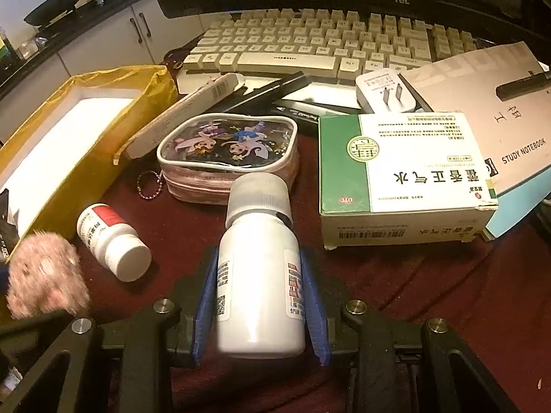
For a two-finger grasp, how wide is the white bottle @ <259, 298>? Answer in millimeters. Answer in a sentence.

I'd put it at 31 mm.

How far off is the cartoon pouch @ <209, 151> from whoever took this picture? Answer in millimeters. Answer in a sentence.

That's 187 mm.

